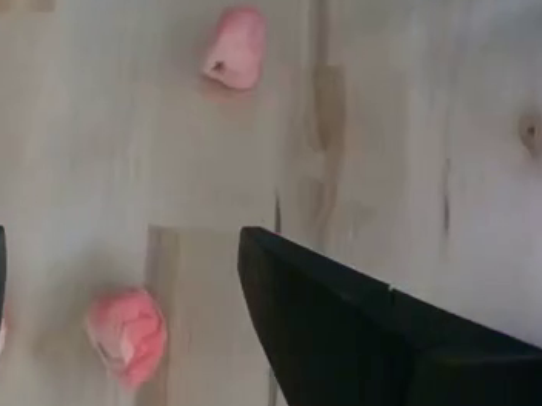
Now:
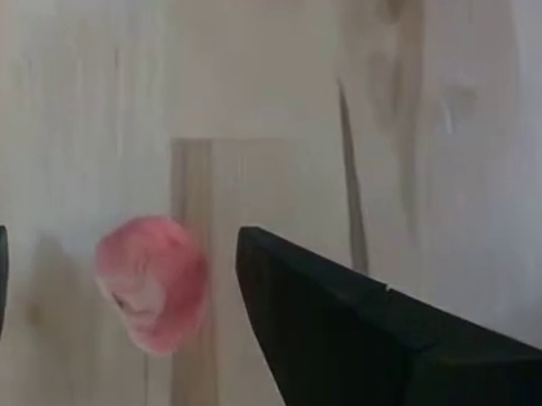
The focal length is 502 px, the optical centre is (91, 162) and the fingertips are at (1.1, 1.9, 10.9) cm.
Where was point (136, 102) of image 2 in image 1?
[125, 195]
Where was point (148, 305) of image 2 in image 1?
[122, 354]
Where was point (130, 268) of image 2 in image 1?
[111, 329]
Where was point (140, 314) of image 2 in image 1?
[116, 360]
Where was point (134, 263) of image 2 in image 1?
[114, 326]
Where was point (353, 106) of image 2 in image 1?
[284, 213]
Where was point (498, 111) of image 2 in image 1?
[387, 227]
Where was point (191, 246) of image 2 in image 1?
[155, 317]
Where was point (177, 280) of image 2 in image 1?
[142, 340]
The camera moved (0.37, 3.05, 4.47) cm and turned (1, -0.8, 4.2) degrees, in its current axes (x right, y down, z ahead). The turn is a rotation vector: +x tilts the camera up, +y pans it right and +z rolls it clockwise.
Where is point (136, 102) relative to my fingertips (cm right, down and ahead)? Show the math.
Same point in image 1: (125, 195)
Lens distortion: small
Without the rotation = (125, 195) rotated by (-1, 0.8, -4.2) degrees = (135, 201)
Disparity in y = 201 − 102 = 99 px
Pixels from centre = 201 − 162 = 39 px
Depth = (focal length × move down − pixels from centre × move ahead) ÷ disparity = (502 × 3.05 − 39 × 4.47) ÷ 99 = (1531.1 − 174.33) ÷ 99 = 1356.77 ÷ 99 = 13.7 cm
Right of the camera = (x − centre x) × depth ÷ focal length = (136 − 91) × 13.7 ÷ 502 = 1.2 cm
Down from the camera = (y − centre y) × depth ÷ focal length = (102 − 162) × 13.7 ÷ 502 = -1.6 cm
From the fingertips = (right, down, depth) − fingertips = (1.2, -1.6, 13.7) − (1.1, 1.9, 10.9) = (0.1, -3.5, 2.8) cm
Between the fingers? no
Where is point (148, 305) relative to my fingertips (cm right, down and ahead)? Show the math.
Same point in image 1: (122, 354)
Lens distortion: small
Without the rotation = (122, 354) rotated by (-1, 0.8, -4.2) degrees = (144, 361)
Disparity in y = 361 − 305 = 56 px
Pixels from centre = 361 − 162 = 199 px
Depth = (focal length × move down − pixels from centre × move ahead) ÷ disparity = (502 × 3.05 − 199 × 4.47) ÷ 56 = (1531.1 − 889.53) ÷ 56 = 641.57 ÷ 56 = 11.5 cm
Right of the camera = (x − centre x) × depth ÷ focal length = (148 − 91) × 11.5 ÷ 502 = 1.3 cm
Down from the camera = (y − centre y) × depth ÷ focal length = (305 − 162) × 11.5 ÷ 502 = 3.3 cm
From the fingertips = (right, down, depth) − fingertips = (1.3, 3.3, 11.5) − (1.1, 1.9, 10.9) = (0.2, 1.4, 0.6) cm
Between the fingers? maybe
